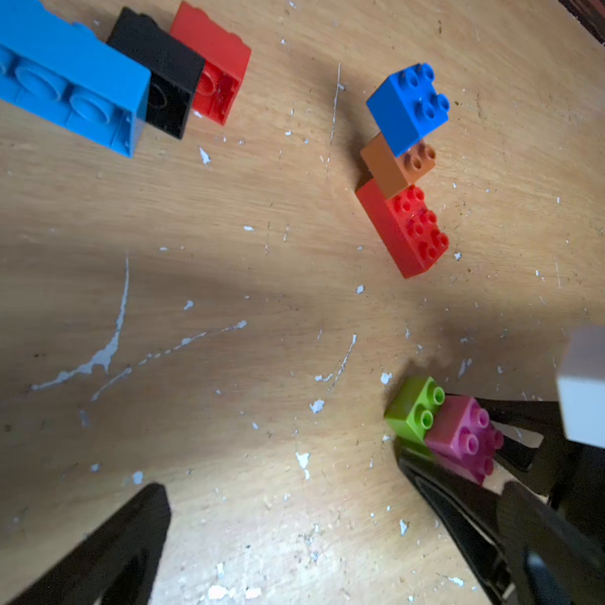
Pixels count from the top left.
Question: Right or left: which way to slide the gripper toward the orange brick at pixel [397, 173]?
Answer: right

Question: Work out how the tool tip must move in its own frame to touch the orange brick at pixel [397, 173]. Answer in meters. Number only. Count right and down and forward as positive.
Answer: [0.040, -0.064, 0.140]

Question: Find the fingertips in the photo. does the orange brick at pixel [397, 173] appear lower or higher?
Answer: higher

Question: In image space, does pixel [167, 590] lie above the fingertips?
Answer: no

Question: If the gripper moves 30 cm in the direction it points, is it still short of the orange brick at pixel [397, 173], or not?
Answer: no

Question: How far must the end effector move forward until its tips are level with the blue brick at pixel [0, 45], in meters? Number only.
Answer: 0.076

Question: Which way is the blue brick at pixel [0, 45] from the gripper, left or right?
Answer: left

